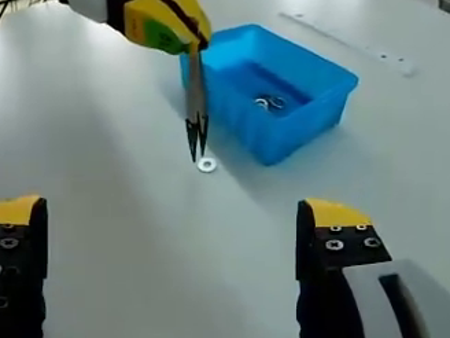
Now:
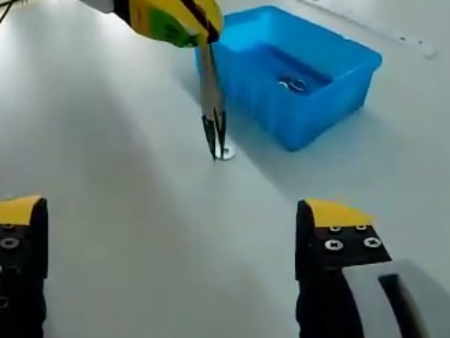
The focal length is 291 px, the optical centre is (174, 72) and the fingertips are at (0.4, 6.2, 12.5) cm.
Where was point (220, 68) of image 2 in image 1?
[207, 78]
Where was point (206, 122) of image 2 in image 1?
[191, 128]
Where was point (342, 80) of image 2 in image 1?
[320, 99]
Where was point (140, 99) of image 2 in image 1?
[124, 109]
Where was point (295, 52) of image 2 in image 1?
[277, 70]
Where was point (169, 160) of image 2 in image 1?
[152, 170]
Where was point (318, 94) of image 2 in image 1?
[296, 112]
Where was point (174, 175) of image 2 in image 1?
[157, 186]
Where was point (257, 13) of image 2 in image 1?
[241, 31]
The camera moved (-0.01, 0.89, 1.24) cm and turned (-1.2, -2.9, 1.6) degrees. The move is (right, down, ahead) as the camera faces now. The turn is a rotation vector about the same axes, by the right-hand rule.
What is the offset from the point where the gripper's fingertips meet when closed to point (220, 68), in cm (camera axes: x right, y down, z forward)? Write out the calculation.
Match in image 1: (207, 78)
Lens distortion: small
With the camera's turn undone = (207, 78) rotated by (1.2, 2.9, -1.6) degrees = (222, 71)
Shift in y = 71 - 68 = 3 px, too small to triangulate
Depth by eye ≈ 27.2 cm
Right of the camera = (x - centre x) · depth / focal length = (220 - 174) · 27.2 / 291 = 4.3 cm
Down from the camera = (y - centre y) · depth / focal length = (68 - 72) · 27.2 / 291 = -0.4 cm
Offset = (right, down, depth) - fingertips = (4.3, -0.4, 27.2) - (0.4, 6.2, 12.5) = (3.9, -6.6, 14.7) cm
Between the fingers? no
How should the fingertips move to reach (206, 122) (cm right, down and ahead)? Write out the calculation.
Match in image 1: (191, 128)
Lens distortion: small
With the camera's turn undone = (191, 128) rotated by (1.2, 2.9, -1.6) degrees = (207, 121)
Shift in x = 207 - 206 = 1 px, too small to triangulate
Depth by eye ≈ 19.3 cm
Right of the camera = (x - centre x) · depth / focal length = (206 - 174) · 19.3 / 291 = 2.1 cm
Down from the camera = (y - centre y) · depth / focal length = (122 - 72) · 19.3 / 291 = 3.3 cm
Offset = (right, down, depth) - fingertips = (2.1, 3.3, 19.3) - (0.4, 6.2, 12.5) = (1.7, -2.9, 6.8) cm
Between the fingers? no
